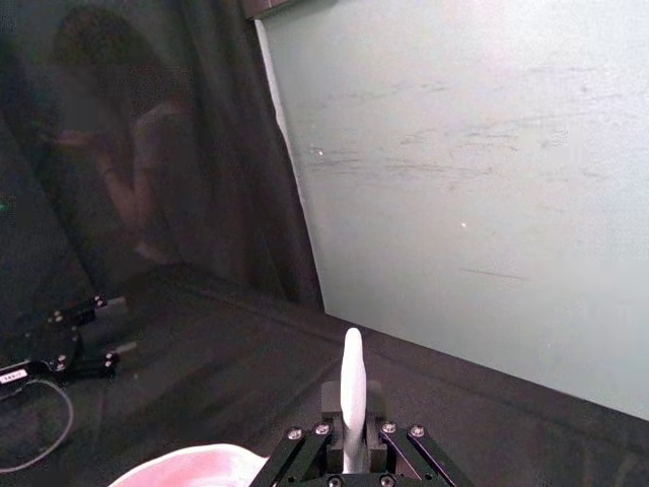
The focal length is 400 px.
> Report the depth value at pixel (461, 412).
38.2 centimeters, roughly.
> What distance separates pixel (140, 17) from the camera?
Roughly 77.2 centimeters from the viewpoint.
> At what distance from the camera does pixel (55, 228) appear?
Maybe 78.2 centimeters.
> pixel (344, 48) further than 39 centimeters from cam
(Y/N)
Y
